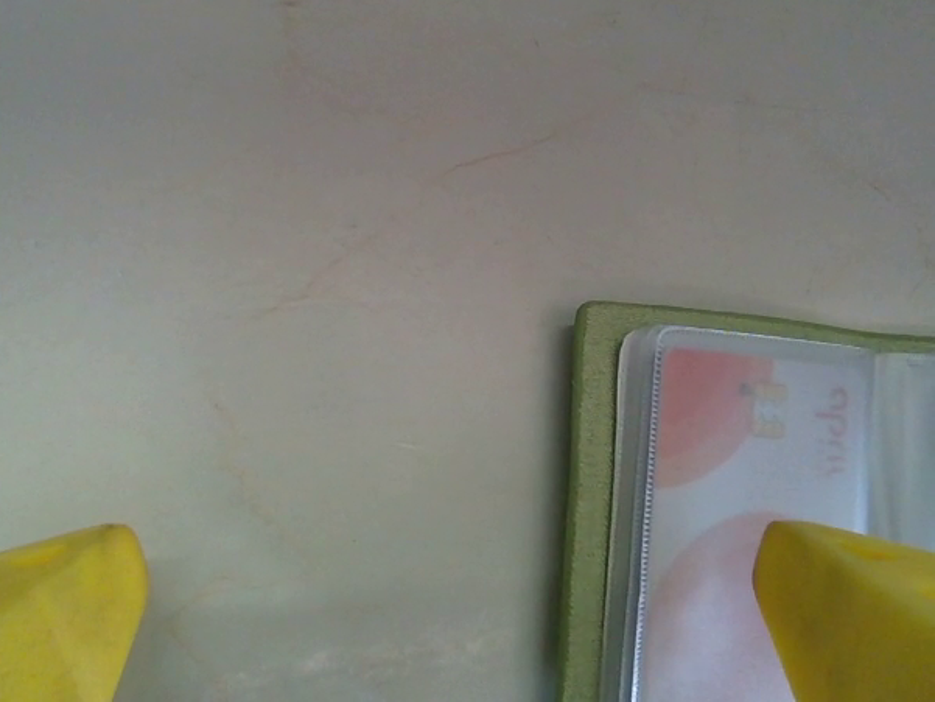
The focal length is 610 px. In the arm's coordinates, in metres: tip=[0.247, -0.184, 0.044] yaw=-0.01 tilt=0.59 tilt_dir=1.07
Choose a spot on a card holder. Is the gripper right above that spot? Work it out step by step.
Card holder: pixel (717, 469)
Going straight down, the gripper lands at: (403, 511)
Offset right in the image ≈ 0.063 m
Offset up in the image ≈ 0.007 m
Image right, in the arm's axes = (cos(yaw), sin(yaw)) = (cos(-0.01), sin(-0.01)) = (1.000, -0.010)
Image up, in the arm's axes = (-sin(yaw), cos(yaw)) = (0.010, 1.000)
Move = offset right × image right + offset up × image up = 0.063 × (1.000, -0.010) + 0.007 × (0.010, 1.000) = (0.063, 0.006) m
Goal = tip + move = (0.247, -0.184) + (0.063, 0.006) = (0.310, -0.178) m
Distance to move = √(0.063² + 0.006²) = 0.063 m
Lined up (within 0.02 m)? 0.063 ≥ 0.02, so no
